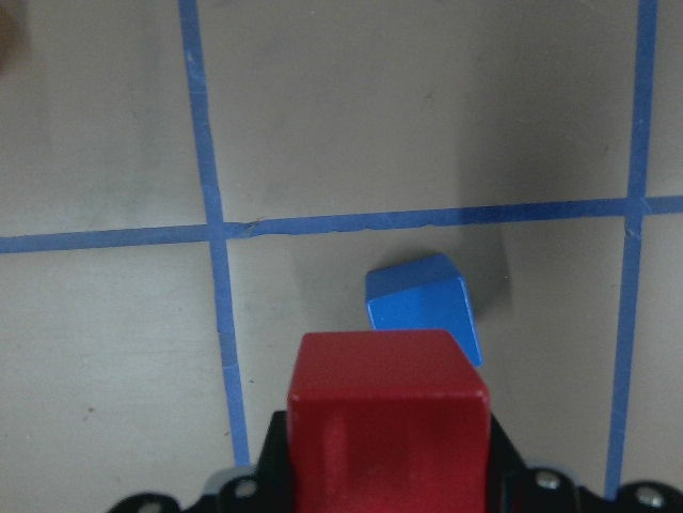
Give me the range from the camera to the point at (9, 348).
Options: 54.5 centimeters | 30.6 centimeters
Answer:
30.6 centimeters
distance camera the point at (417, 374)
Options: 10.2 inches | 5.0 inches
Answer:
5.0 inches
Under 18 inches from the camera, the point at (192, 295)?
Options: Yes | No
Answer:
Yes
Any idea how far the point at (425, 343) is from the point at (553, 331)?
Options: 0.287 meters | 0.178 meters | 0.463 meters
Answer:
0.178 meters
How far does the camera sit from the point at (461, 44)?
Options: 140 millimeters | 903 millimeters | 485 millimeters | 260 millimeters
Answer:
260 millimeters
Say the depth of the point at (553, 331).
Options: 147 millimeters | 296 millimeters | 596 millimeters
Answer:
296 millimeters
